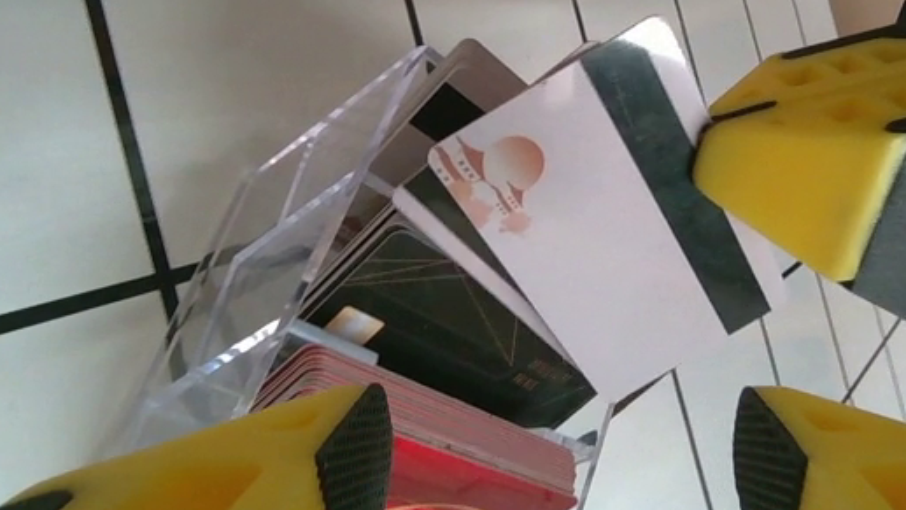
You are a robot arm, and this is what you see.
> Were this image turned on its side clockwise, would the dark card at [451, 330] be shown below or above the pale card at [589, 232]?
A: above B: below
A
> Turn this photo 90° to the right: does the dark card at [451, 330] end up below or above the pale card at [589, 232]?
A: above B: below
A
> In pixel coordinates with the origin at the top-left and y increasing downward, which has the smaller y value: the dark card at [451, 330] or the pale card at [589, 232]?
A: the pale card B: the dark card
A
